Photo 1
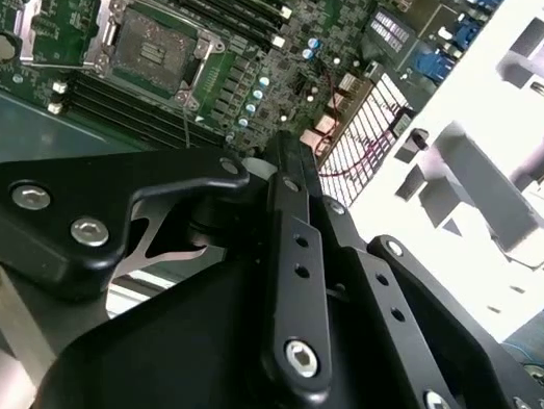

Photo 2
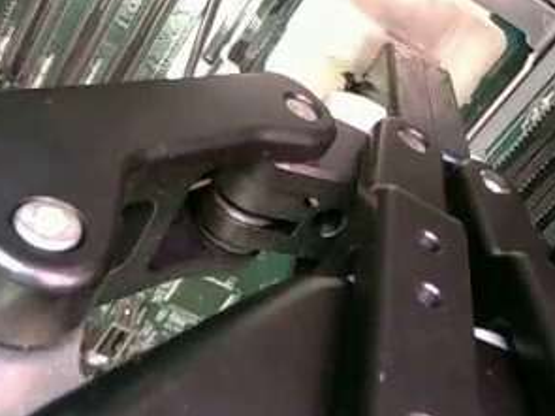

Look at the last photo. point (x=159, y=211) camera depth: 0.10 metres
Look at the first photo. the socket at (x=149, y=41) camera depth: 0.32 metres
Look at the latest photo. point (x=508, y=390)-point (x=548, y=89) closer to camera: point (x=508, y=390)
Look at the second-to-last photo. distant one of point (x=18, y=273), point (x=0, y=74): point (x=0, y=74)
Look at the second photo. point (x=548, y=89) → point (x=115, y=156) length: 0.12 metres
